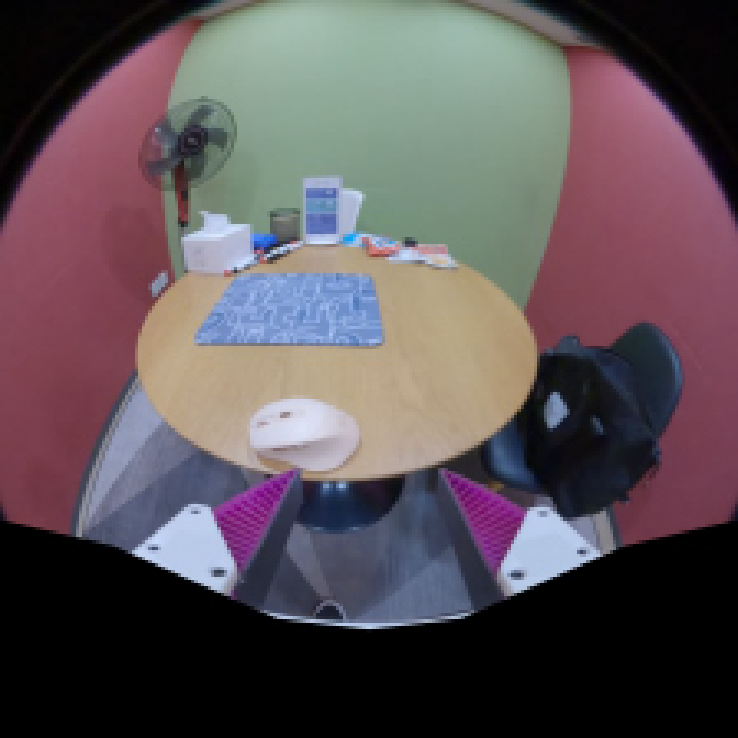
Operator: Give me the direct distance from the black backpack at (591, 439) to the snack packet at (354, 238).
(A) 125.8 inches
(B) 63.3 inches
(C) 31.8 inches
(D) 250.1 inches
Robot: (C)
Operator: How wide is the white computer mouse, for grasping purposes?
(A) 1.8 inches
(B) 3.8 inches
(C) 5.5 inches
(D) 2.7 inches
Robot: (D)
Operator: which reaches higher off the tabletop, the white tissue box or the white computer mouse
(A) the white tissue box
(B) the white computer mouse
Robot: (A)
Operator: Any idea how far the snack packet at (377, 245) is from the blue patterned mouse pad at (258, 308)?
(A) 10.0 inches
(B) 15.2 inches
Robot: (B)
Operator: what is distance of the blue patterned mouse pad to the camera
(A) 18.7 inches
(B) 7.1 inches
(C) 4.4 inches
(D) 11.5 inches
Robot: (A)
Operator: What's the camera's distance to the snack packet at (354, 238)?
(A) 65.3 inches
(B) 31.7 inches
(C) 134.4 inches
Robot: (B)
